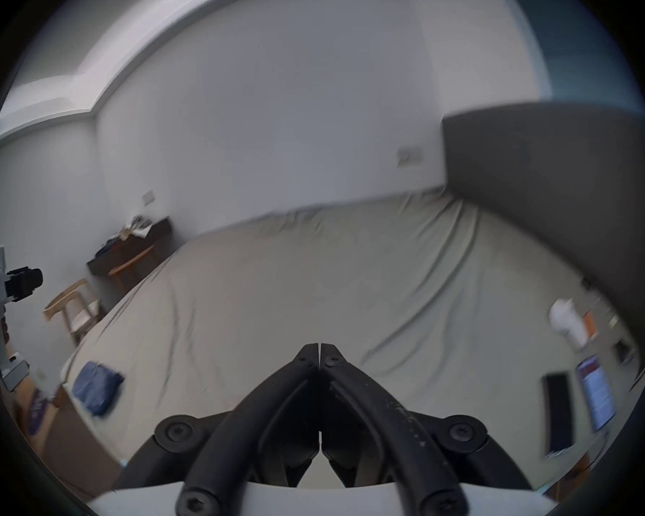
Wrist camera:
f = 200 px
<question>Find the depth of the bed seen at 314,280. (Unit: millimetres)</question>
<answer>roughly 615 millimetres</answer>
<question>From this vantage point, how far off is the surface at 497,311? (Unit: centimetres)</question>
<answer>roughly 34.1 centimetres</answer>
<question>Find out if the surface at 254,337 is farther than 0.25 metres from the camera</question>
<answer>yes</answer>
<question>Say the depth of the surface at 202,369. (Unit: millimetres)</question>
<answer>roughly 370 millimetres</answer>
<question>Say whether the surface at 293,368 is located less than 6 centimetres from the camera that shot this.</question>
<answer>no</answer>
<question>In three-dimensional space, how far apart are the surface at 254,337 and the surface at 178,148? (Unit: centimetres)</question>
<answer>roughly 166.3 centimetres</answer>
